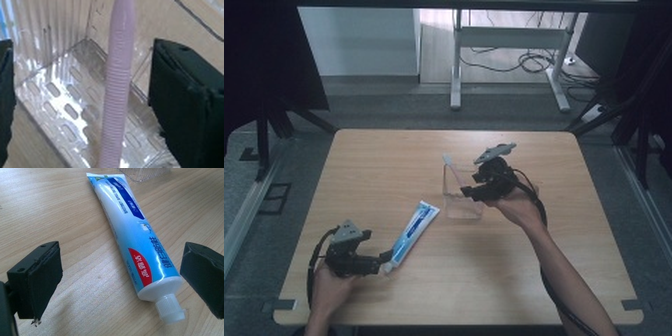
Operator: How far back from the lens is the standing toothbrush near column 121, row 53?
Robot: 16.9 centimetres.
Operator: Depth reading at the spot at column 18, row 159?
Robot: 21.2 centimetres.
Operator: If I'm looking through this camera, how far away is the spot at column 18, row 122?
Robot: 22.0 centimetres.
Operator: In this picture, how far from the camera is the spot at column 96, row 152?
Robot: 22.1 centimetres.
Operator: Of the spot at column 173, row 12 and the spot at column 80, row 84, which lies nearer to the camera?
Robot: The spot at column 173, row 12.
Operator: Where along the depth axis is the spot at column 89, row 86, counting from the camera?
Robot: 23.7 centimetres.
